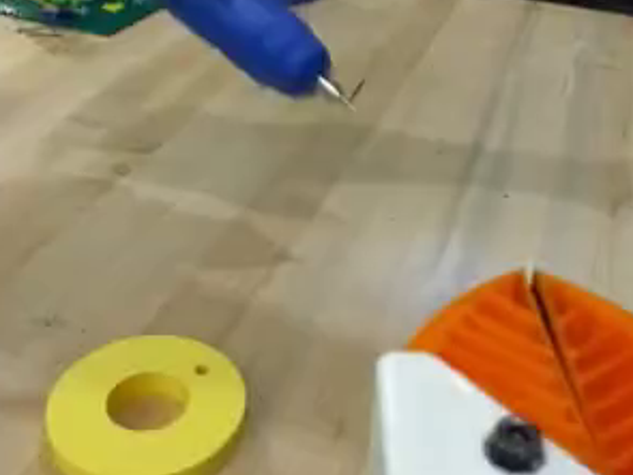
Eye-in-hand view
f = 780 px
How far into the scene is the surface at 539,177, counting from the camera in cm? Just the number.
57.7
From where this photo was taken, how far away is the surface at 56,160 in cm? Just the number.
56.9
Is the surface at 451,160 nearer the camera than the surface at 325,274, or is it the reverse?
surface at 325,274
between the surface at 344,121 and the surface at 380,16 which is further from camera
surface at 380,16
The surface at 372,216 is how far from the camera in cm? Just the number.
52.4
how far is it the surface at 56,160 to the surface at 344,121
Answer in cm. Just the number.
22.4
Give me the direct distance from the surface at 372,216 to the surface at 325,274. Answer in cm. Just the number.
7.3
